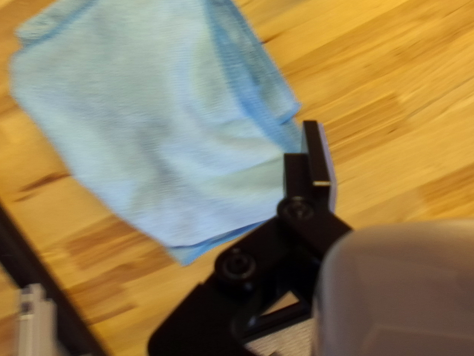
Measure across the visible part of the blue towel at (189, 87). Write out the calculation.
Actual size ≈ 15.8 cm
Endpoints: (72, 175), (256, 38)
Apparent size = sqrt((256 - 72)^2 + (175 - 38)^2) = 229 px
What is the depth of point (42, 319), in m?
0.34
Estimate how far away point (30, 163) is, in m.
0.33
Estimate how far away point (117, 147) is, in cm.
26.0
